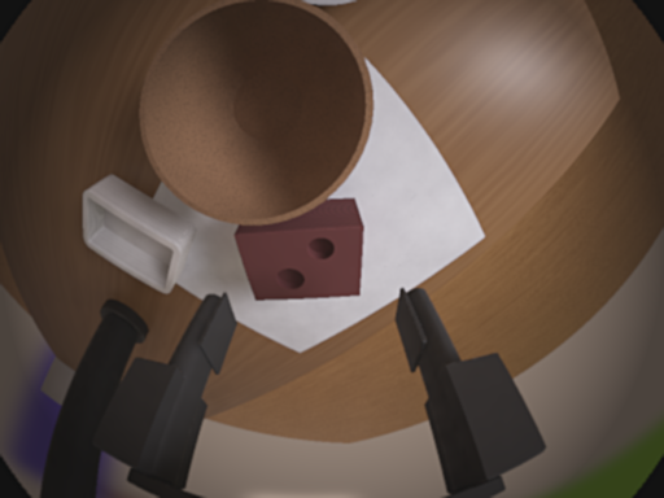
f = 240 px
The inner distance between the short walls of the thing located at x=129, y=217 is 10.1 cm.
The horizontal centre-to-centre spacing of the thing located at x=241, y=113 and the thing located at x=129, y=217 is 16.6 cm.
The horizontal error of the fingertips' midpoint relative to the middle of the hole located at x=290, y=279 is 2.9 cm.
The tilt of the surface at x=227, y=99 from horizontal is 36°.
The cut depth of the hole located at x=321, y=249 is 0.8 cm.
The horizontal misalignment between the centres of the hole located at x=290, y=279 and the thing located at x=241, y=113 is 11.6 cm.
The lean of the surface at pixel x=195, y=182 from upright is 11°.
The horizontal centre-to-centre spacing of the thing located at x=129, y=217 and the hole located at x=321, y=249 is 17.6 cm.
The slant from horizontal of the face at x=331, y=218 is 90°.
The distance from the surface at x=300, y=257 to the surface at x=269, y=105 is 10.7 cm.
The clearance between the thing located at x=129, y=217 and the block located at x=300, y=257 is 5.7 cm.
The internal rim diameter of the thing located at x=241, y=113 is 11.3 cm.
